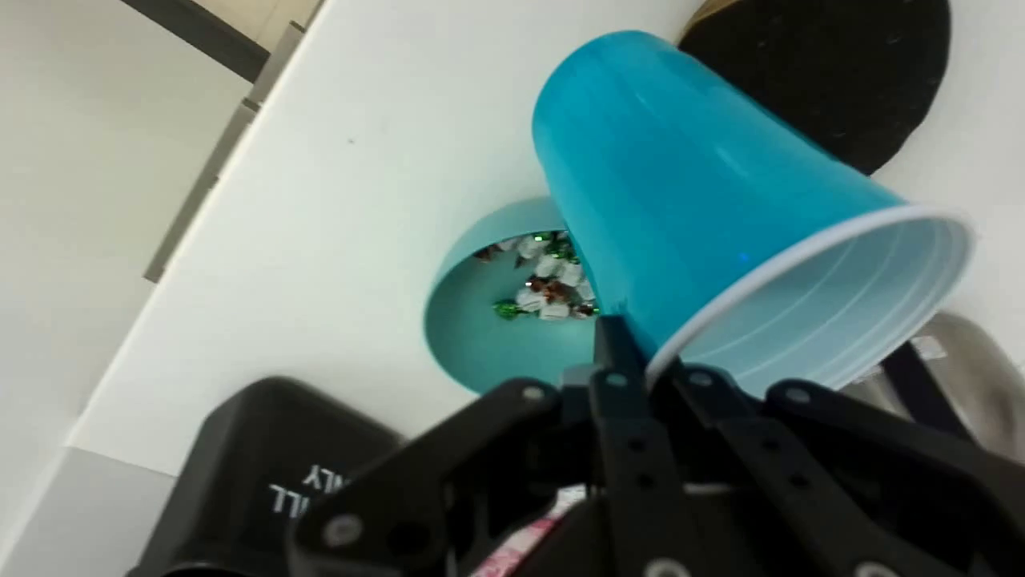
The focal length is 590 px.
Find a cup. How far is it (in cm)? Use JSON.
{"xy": [681, 175], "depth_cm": 15.0}
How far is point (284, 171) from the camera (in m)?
0.36
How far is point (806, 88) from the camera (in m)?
0.32
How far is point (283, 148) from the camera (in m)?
0.35
